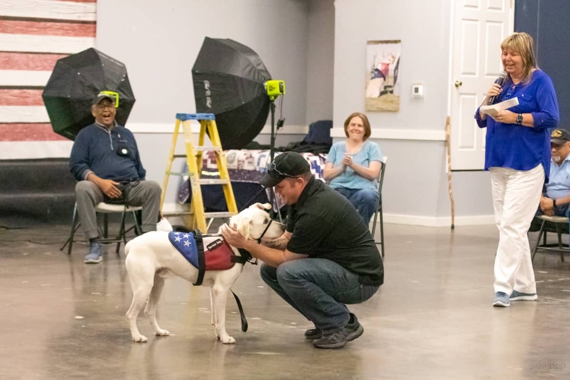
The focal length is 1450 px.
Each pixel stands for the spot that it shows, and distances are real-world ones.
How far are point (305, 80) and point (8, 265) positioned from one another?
869cm

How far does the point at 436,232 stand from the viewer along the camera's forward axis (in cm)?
1435

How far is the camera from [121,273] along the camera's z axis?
9.92 meters

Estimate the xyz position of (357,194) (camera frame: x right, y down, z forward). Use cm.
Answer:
(56, 4, 1113)

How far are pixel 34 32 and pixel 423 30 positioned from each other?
13.1ft

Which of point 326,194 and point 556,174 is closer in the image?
point 326,194

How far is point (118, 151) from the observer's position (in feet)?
37.4

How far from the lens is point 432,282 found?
9.69 meters

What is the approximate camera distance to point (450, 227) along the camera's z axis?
15.1 metres

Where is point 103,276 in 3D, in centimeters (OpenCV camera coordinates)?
(-122, 58, 974)

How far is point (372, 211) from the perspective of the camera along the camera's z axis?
11.1 meters

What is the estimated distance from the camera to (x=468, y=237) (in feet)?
45.3

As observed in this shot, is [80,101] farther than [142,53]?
No

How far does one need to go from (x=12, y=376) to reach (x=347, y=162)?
5.73 m

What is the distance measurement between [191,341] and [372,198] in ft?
14.7

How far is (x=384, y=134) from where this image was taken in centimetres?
1564

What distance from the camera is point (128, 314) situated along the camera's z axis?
668 centimetres

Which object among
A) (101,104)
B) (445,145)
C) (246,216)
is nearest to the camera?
(246,216)

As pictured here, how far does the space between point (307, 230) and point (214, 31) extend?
33.9 feet

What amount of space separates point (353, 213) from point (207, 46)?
20.0 ft

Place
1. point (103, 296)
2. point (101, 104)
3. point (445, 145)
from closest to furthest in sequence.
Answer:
point (103, 296), point (101, 104), point (445, 145)

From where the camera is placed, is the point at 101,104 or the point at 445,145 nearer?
the point at 101,104

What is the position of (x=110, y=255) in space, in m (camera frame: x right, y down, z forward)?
(-1.37, 0.51, 11.38)
